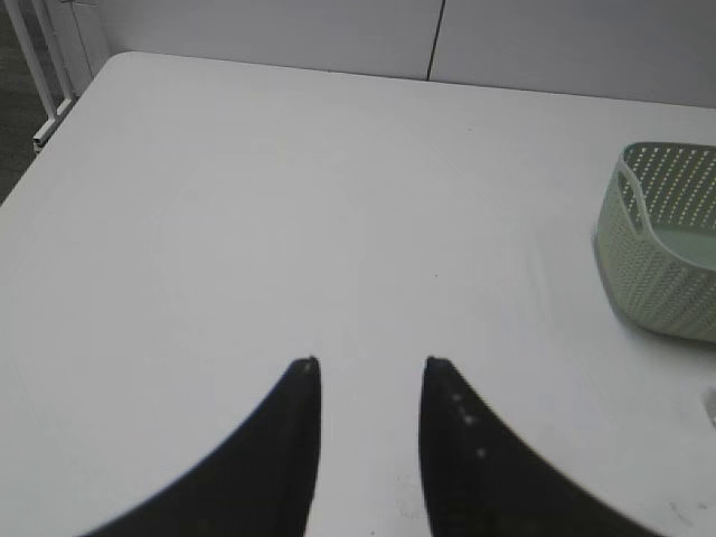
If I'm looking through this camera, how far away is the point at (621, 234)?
approximately 392mm

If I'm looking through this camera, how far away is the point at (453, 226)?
approximately 478mm

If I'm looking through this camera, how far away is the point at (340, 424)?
approximately 350mm

